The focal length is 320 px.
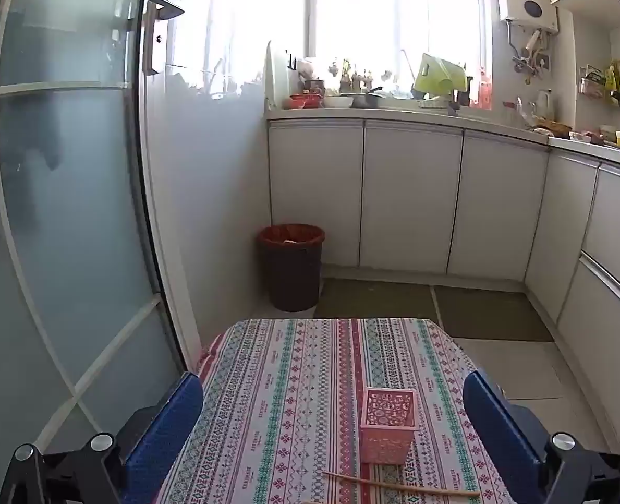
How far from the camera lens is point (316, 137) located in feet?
4.177

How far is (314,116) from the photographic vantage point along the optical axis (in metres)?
1.233

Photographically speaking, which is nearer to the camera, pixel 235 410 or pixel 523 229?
pixel 235 410

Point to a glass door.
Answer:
(48, 206)

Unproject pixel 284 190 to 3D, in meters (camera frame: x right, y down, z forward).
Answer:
(-0.111, -0.268, 1.391)

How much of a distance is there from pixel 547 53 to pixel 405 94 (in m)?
0.949

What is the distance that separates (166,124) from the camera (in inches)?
19.58

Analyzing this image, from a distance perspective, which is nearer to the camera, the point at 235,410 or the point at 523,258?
the point at 235,410

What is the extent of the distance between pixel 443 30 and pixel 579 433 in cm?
204.6

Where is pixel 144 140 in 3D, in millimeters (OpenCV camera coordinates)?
(-268, -185, 449)

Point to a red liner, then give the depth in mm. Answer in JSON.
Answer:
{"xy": [290, 231], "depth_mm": 1376}

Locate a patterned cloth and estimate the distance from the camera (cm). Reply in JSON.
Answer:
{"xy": [283, 405], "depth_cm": 52.7}

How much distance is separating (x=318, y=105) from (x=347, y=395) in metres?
1.245

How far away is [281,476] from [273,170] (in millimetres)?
1196

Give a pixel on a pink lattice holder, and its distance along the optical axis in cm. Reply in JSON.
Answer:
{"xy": [388, 431], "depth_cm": 36.7}

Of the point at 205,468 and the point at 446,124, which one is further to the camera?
the point at 446,124

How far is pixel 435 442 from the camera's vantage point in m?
0.426

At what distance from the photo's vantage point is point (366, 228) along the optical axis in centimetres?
137.8

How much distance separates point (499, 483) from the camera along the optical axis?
1.071 feet

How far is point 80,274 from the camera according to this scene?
0.352m

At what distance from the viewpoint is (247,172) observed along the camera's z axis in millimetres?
1147
